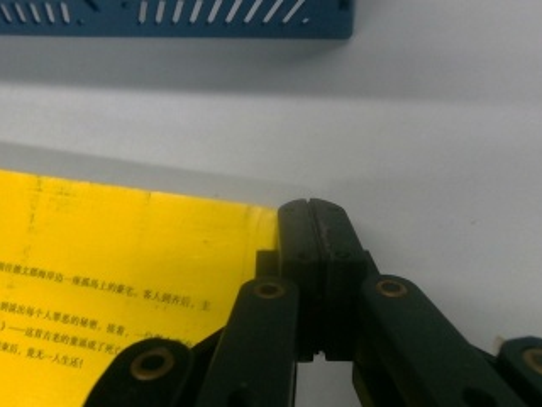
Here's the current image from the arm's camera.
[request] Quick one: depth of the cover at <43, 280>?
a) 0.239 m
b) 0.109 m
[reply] b
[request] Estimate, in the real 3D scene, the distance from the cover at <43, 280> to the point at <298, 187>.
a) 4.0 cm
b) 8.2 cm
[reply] b
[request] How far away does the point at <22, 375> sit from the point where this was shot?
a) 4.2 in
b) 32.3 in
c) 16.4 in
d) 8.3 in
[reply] a
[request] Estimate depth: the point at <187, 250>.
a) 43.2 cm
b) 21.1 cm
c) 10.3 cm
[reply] c
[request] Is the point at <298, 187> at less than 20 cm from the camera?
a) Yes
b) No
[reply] a
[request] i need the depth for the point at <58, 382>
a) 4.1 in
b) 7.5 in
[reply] a
